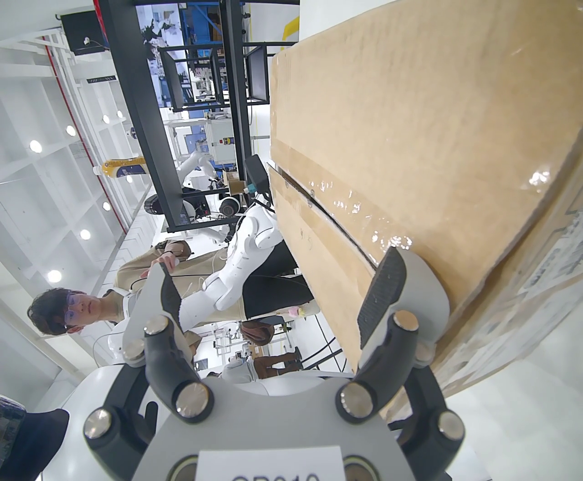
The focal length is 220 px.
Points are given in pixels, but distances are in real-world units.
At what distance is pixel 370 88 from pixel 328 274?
15.3cm

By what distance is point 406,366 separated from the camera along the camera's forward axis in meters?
0.066

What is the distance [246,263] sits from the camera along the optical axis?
603mm

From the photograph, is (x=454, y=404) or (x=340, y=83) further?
(x=454, y=404)

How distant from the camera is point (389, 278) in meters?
0.087

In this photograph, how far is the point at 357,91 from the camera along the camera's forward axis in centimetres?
12.4

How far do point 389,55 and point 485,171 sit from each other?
7.4 centimetres

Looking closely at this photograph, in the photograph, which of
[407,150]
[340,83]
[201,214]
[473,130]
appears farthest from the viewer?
[201,214]

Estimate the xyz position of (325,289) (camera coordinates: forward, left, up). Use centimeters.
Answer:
(23.2, -4.0, -5.0)

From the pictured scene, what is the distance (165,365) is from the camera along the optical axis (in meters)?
0.067

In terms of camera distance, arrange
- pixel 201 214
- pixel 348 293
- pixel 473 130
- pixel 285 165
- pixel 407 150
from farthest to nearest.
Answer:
pixel 201 214, pixel 285 165, pixel 348 293, pixel 407 150, pixel 473 130

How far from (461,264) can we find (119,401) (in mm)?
131

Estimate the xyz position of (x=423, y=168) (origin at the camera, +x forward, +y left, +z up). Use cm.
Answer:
(9.1, -5.8, 3.1)

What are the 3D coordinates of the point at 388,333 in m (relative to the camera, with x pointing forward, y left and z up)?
(0.071, -0.033, -0.030)

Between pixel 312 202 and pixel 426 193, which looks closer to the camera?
pixel 426 193

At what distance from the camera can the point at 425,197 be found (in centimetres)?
8.7

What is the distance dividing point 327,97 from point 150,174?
30.74 inches

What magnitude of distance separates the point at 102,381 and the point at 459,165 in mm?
627

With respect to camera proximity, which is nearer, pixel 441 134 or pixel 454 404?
pixel 441 134

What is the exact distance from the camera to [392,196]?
0.105 metres

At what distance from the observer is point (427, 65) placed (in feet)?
0.273

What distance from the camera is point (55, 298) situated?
2.763ft
